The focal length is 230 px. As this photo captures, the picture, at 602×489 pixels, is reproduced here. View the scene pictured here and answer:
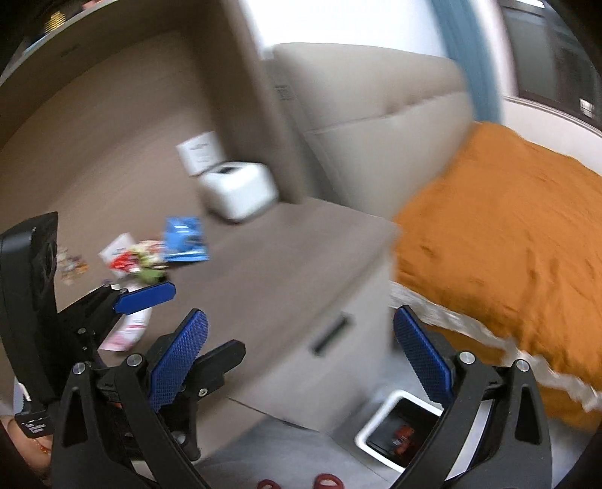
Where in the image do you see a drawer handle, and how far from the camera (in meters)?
[331, 335], 0.329 meters

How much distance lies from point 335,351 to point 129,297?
32.2 centimetres

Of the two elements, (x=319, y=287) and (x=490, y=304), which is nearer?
(x=319, y=287)

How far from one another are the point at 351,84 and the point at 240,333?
62.6cm

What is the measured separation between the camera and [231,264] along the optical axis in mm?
357

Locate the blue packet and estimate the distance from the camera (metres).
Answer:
(186, 241), 0.377 metres

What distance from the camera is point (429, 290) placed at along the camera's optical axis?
0.55 m

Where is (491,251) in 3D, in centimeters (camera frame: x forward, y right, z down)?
(50.6, 56.5, 1.3)

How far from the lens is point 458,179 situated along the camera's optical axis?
79.2 centimetres

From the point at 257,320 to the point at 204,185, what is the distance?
1.187 ft

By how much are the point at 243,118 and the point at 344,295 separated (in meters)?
0.37

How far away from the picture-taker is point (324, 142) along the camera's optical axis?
560mm

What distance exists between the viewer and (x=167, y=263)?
0.42 metres

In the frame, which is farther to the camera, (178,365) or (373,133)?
(373,133)

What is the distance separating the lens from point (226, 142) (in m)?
0.51

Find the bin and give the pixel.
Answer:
[376,425]

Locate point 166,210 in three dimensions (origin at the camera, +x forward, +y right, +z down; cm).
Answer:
(48.7, -32.5, -8.9)

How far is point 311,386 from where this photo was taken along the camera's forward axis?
0.36 metres

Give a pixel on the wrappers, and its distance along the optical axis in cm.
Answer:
[132,260], 39.8 cm

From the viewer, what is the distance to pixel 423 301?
568 mm

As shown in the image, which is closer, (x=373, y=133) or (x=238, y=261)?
(x=238, y=261)
